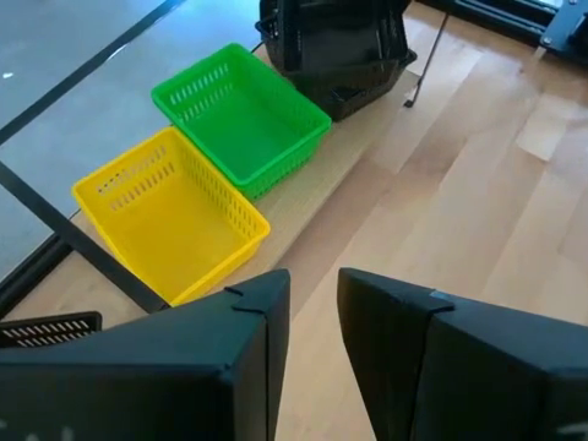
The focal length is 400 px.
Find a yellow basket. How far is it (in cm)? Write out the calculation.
Position in the image: (180, 226)
Opposite edges: (114, 159), (227, 275)
Apparent span = sqrt((227 - 114)^2 + (275 - 159)^2) = 162 px
True span: about 15.3 cm
Distance from the camera = focal length * true span / apparent span = 400 * 15.3 / 162 = 37.8 cm
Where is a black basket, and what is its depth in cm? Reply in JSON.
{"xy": [44, 331], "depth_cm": 38.5}
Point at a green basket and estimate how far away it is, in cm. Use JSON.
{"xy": [249, 120], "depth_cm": 45.4}
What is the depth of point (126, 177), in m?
0.389
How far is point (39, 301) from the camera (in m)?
0.412
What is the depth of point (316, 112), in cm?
40.0
